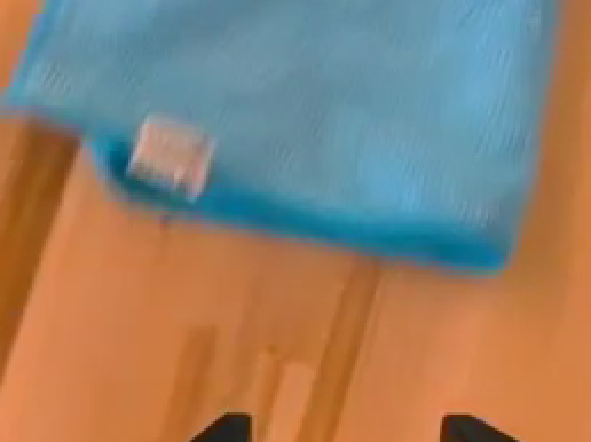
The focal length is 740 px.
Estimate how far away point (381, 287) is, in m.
0.226
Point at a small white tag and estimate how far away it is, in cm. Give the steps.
Location: (163, 156)
Edge pixels: (133, 145), (210, 167)
Apparent span = sqrt((210 - 133)^2 + (167 - 145)^2) = 80 px
Physical span: about 2.4 cm
Distance = focal length * physical span / apparent span = 740 * 2.4 / 80 = 22.2 cm
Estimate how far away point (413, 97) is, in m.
0.226
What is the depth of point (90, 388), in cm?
21.9
